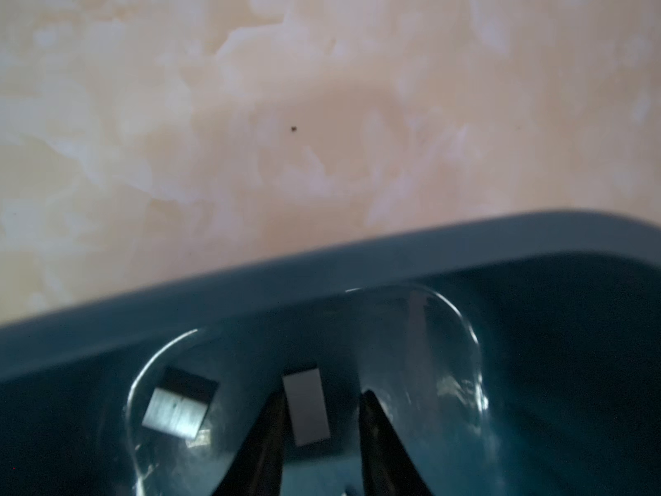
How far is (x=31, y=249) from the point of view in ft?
0.281

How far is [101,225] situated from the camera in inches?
3.50

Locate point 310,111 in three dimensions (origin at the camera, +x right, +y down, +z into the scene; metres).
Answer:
(-0.007, -0.045, 0.098)

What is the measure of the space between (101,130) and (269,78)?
0.188 feet

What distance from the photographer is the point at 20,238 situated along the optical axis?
85 mm

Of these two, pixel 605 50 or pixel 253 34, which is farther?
pixel 605 50

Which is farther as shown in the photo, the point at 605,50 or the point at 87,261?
the point at 605,50

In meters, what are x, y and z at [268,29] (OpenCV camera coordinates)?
(-0.022, -0.070, 0.095)

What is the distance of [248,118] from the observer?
0.312 feet

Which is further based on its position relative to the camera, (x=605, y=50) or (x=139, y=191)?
(x=605, y=50)

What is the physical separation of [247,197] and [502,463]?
0.134 metres

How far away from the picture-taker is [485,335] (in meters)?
0.104

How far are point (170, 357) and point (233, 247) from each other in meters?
0.039

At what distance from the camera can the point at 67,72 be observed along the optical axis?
8.5 cm

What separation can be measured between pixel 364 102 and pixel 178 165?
0.068m

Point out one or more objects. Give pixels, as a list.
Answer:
- dark teal plastic tray (313, 275)

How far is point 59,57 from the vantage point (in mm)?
85

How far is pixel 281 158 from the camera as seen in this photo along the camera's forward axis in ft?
0.319
